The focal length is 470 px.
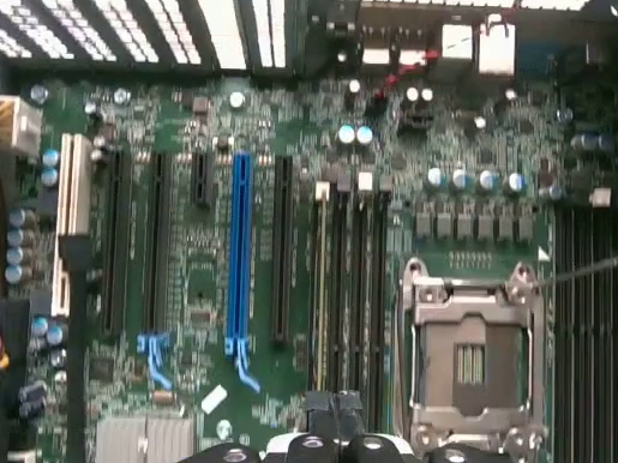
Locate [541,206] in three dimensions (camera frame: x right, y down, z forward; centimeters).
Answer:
(12.1, -1.3, 24.5)

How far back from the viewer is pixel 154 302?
0.226m

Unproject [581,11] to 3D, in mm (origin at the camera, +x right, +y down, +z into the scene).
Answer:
(123, -100, 217)

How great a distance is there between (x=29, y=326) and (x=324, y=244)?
5.91 inches

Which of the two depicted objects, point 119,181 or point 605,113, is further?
point 605,113

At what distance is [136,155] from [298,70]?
0.303ft

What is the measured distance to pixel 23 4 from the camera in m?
0.186

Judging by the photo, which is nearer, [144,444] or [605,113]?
[144,444]

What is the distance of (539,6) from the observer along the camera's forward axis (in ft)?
0.705

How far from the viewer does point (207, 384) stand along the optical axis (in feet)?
0.757

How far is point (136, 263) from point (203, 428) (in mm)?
89

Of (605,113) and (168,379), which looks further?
(605,113)

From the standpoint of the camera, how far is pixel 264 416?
23.0 centimetres

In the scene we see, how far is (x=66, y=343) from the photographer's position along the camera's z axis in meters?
0.230

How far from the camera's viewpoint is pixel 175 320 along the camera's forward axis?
233 millimetres

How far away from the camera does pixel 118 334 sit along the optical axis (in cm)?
22.9

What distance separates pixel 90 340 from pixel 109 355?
12 millimetres

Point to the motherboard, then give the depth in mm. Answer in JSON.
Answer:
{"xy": [213, 259], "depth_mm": 237}
